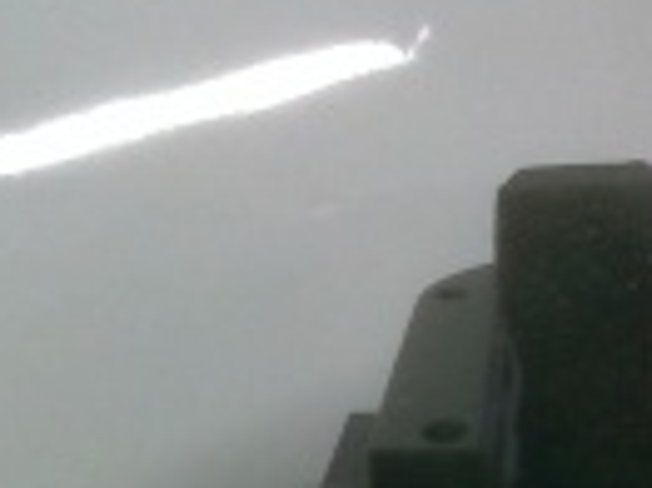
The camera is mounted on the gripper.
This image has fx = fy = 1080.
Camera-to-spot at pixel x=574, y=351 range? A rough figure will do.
89 mm

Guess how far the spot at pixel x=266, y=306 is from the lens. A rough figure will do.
189 mm

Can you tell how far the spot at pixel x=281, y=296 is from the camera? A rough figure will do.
190 mm

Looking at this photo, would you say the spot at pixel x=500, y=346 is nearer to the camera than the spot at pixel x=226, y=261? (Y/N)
Y

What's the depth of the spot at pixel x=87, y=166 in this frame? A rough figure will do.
185 mm

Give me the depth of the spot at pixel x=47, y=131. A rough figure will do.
184 mm

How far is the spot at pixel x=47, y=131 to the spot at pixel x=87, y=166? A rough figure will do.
8 mm

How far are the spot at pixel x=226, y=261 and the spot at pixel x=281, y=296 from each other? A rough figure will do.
11 mm

